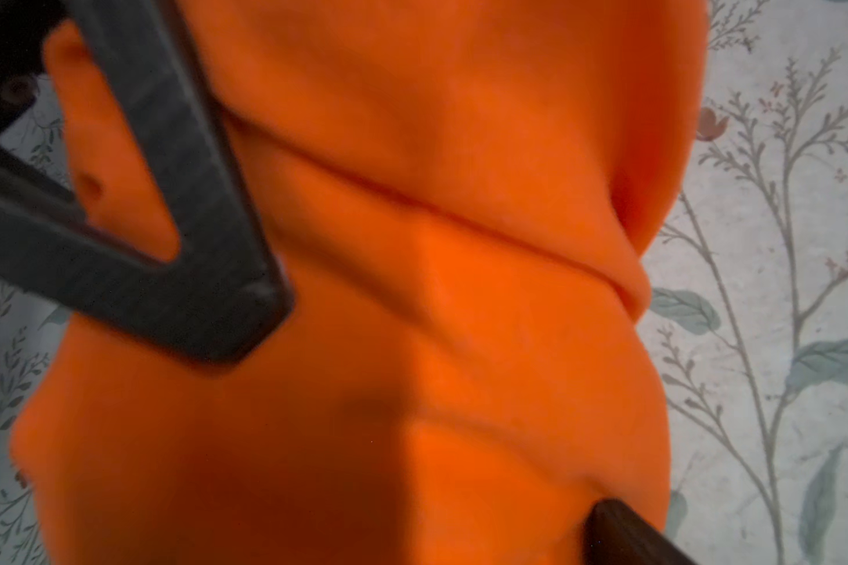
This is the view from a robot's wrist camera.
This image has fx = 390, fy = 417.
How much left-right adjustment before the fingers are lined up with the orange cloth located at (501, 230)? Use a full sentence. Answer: Lining my fingers up with the orange cloth located at (501, 230) takes a sideways move of 16mm to the right.
